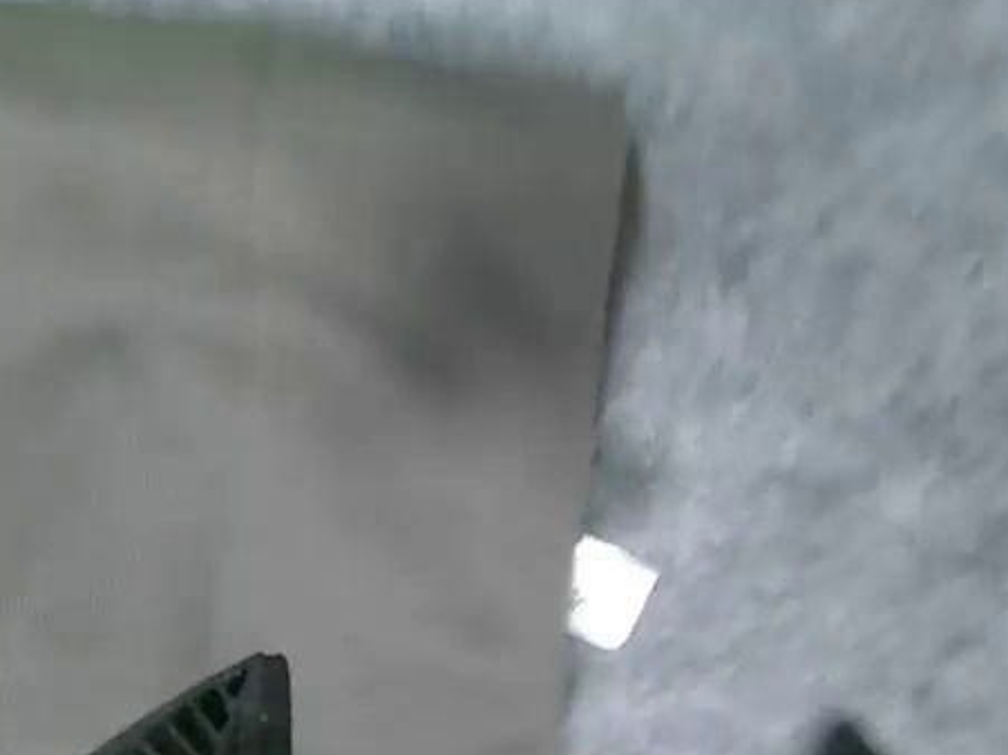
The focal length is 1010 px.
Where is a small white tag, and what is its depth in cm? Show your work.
Position in the image: (611, 595)
Endpoints: (579, 638), (623, 550)
Span in the image = sqrt((623 - 579)^2 + (638 - 550)^2) = 98 px
Actual span: about 1.8 cm
Depth = focal length * actual span / span in the image = 1010 * 1.8 / 98 = 18.6 cm
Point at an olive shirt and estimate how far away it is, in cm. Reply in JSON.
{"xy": [119, 436], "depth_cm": 18.8}
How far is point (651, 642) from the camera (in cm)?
18.6
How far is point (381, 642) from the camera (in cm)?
19.2
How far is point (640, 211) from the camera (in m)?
0.168
